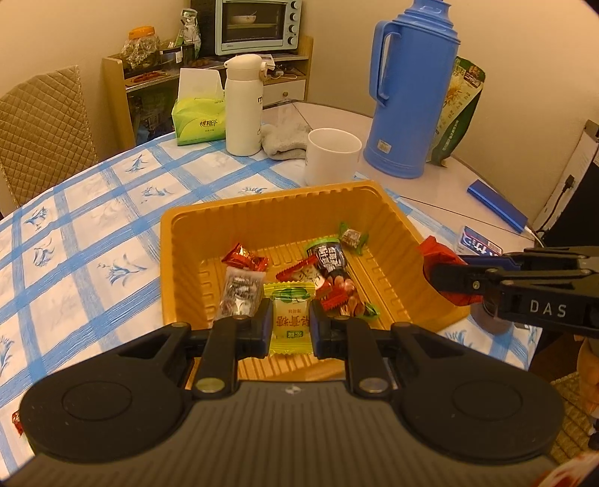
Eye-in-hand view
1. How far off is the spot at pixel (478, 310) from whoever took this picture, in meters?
0.303 m
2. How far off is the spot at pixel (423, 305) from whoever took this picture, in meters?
0.279 m
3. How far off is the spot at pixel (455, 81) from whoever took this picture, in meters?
0.494 m
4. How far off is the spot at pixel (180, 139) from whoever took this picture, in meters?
0.513 m
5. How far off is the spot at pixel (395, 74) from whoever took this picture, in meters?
0.398 m
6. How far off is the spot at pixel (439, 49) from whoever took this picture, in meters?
0.335 m
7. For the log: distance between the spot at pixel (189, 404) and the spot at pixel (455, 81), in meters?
0.720 m
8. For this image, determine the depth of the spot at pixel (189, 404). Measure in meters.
0.053 m
